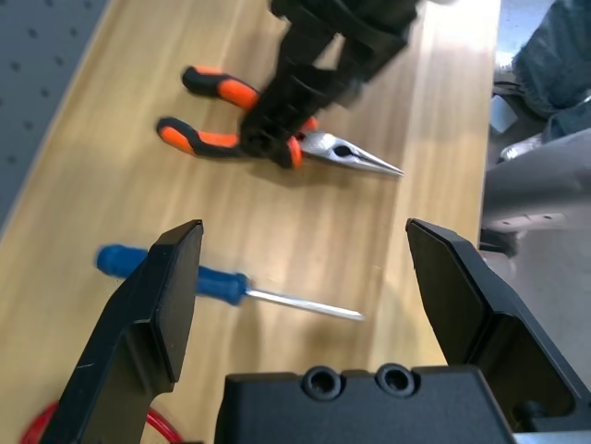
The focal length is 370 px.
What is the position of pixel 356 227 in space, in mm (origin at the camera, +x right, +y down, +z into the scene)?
(39, 2, 232)

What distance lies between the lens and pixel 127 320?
79 millimetres

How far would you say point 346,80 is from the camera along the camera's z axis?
180 mm

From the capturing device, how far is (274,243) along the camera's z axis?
0.761ft

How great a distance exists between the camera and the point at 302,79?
0.18m

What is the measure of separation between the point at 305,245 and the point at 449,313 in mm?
134

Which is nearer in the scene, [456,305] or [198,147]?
[456,305]

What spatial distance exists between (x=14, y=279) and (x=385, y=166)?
25.3 cm

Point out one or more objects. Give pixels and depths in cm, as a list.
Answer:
- small blue-handled screwdriver (220, 284): 21.4 cm

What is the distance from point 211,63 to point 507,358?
268 millimetres

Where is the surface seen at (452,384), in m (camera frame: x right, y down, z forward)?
(0.026, 0.027, 0.061)

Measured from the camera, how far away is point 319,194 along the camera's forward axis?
240 millimetres

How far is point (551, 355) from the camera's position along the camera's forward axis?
7.2cm

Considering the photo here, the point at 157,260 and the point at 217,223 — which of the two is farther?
the point at 217,223

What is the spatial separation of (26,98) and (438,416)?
0.963ft

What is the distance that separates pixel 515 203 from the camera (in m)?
0.35

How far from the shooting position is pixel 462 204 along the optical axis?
0.761ft

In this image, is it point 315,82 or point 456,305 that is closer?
point 456,305
